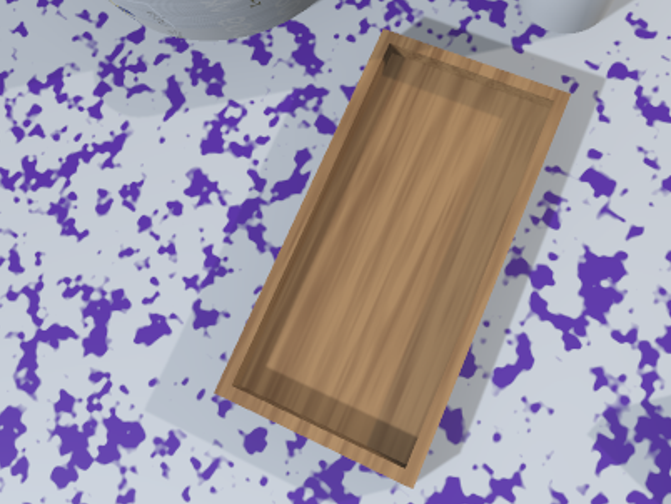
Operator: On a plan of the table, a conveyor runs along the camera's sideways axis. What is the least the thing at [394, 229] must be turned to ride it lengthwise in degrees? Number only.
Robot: 66
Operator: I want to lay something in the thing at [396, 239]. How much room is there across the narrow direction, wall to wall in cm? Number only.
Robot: 8
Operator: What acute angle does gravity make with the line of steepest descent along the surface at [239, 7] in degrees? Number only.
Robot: 7
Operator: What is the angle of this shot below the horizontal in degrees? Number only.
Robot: 76
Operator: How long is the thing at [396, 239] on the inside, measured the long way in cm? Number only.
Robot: 16
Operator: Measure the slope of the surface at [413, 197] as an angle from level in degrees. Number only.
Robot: 0
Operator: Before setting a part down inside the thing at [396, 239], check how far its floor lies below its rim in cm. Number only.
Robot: 1
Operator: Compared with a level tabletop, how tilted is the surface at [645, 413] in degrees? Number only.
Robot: 0
